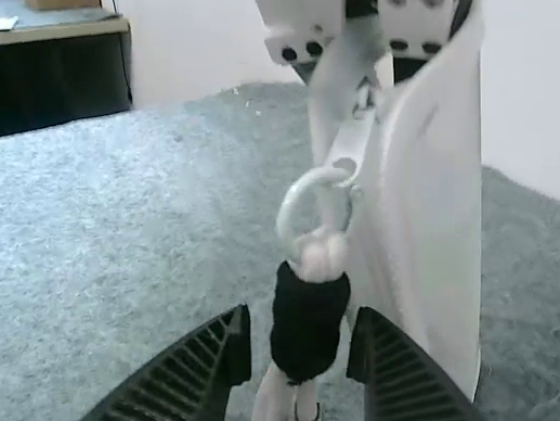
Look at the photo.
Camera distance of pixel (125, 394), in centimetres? 9.4 centimetres
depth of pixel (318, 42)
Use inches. 6.2 inches
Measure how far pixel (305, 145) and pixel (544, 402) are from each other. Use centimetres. 31.2 centimetres
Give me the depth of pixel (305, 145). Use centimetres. 49.6 centimetres
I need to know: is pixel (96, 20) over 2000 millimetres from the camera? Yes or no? no
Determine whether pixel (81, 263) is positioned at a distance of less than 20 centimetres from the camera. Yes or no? no
